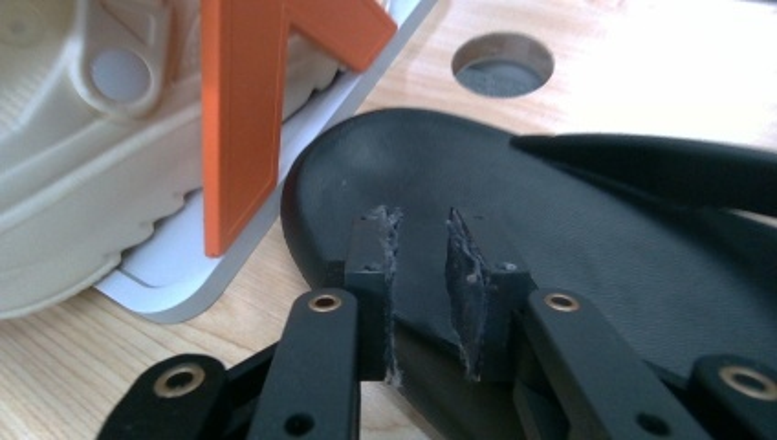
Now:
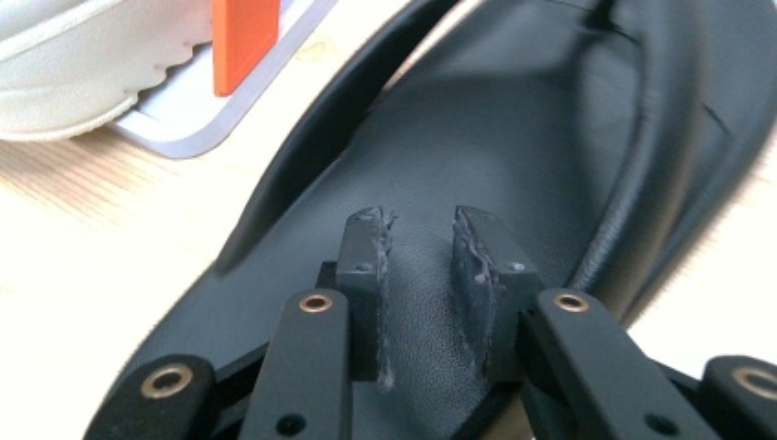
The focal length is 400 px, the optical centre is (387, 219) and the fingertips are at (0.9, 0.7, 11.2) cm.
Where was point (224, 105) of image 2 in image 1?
[215, 266]
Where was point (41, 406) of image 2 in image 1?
out of view
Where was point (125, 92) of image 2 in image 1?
[105, 257]
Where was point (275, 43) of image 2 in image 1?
[273, 189]
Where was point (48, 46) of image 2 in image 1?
[16, 232]
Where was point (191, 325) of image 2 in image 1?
out of view
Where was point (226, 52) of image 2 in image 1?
[218, 212]
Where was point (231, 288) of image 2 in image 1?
out of view
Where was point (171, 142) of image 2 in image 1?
[156, 312]
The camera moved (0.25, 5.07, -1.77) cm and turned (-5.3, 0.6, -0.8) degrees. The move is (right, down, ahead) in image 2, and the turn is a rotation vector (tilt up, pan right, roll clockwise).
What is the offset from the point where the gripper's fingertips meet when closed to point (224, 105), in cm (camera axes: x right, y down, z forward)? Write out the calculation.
Same point in image 1: (215, 266)
Lens distortion: small
Without the rotation = (215, 266) rotated by (5.3, -0.6, 0.8) degrees = (211, 226)
Shift in y = 226 - 105 = 121 px
Pixels from centre = 226 - 219 = 7 px
Depth = (focal length · move down - pixels from centre · move ahead) / shift = (400 · 5.07 - 7 · (-1.77)) / 121 = (2028 - (-12.39)) / 121 = 2040.39 / 121 = 16.9 cm
Right of the camera = (x - centre x) · depth / focal length = (224 - 387) · 16.9 / 400 = -6.9 cm
Down from the camera = (y - centre y) · depth / focal length = (105 - 219) · 16.9 / 400 = -4.8 cm
From the fingertips = (right, down, depth) - fingertips = (-6.9, -4.8, 16.9) - (0.9, 0.7, 11.2) = (-7.8, -5.5, 5.7) cm
Between the fingers? no
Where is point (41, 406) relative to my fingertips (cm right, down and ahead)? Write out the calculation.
Same point in image 1: out of view, so can't triangulate
Depth ≈ 13.2 cm
Right of the camera = (x - centre x) · depth / focal length = (41 - 387) · 13.2 / 400 = -11.4 cm
Down from the camera = (y - centre y) · depth / focal length = (406 - 219) · 13.2 / 400 = 6.2 cm
From the fingertips = (right, down, depth) - fingertips = (-11.4, 6.2, 13.2) - (0.9, 0.7, 11.2) = (-12.3, 5.5, 2.0) cm
Between the fingers? no
